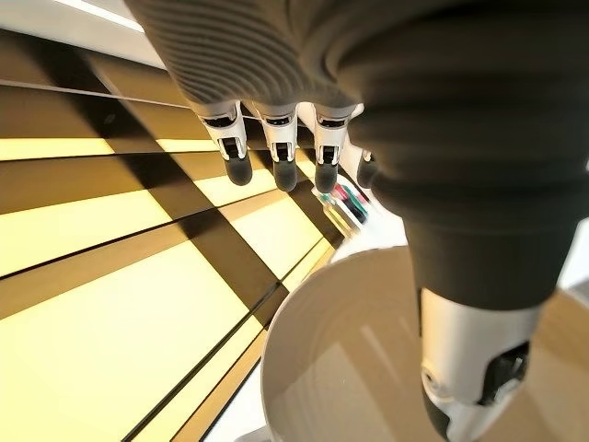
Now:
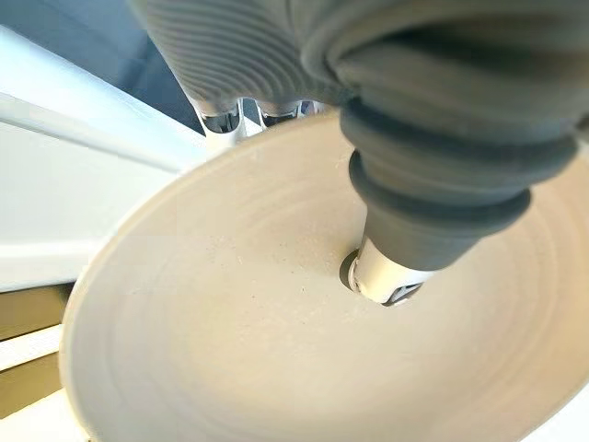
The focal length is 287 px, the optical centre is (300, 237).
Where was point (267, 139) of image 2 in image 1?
moved
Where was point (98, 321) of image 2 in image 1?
out of view
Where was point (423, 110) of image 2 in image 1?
on the gripper
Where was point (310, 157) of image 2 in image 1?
out of view
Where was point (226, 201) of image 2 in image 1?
out of view
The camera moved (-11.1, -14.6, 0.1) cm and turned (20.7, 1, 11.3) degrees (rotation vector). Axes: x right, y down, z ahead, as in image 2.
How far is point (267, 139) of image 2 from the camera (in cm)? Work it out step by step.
Match in image 1: it moved, so can't triangulate
Estimated depth ≈ 8.5 cm
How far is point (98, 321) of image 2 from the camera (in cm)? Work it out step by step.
Match in image 1: out of view, so can't triangulate
Estimated depth ≈ 10.6 cm
